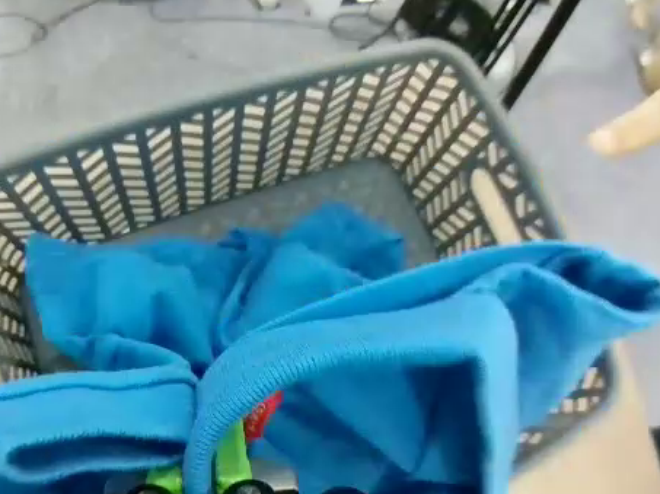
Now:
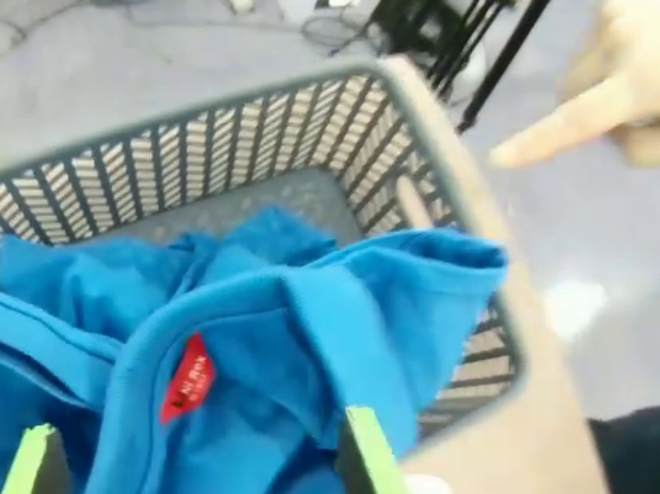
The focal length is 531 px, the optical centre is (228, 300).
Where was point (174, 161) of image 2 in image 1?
[226, 148]
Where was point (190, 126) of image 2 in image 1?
[247, 108]
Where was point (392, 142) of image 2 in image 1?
[466, 132]
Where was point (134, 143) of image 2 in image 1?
[184, 127]
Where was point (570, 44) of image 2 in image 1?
[597, 42]
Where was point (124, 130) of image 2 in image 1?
[171, 113]
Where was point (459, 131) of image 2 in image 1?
hidden
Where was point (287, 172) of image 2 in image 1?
[345, 164]
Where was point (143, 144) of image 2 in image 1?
[194, 129]
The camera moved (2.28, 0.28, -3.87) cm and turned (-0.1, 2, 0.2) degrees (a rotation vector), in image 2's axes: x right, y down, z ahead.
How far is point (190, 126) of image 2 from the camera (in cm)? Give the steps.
In image 1: (247, 108)
Lens distortion: too large to triangulate
Depth by eye ≈ 29.9 cm
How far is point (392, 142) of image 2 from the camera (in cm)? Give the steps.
In image 1: (466, 132)
Lens distortion: too large to triangulate
Depth by eye ≈ 32.1 cm
